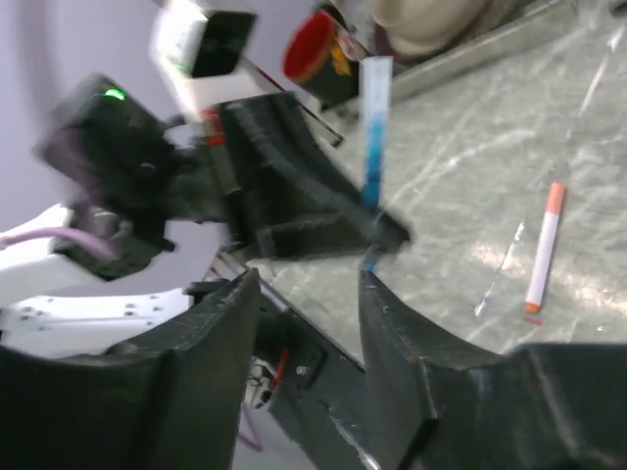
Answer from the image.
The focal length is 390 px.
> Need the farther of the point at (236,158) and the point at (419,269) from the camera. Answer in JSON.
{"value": "point at (419,269)"}
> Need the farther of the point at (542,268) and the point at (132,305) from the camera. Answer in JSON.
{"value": "point at (132,305)"}
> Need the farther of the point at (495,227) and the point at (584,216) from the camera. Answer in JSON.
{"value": "point at (495,227)"}
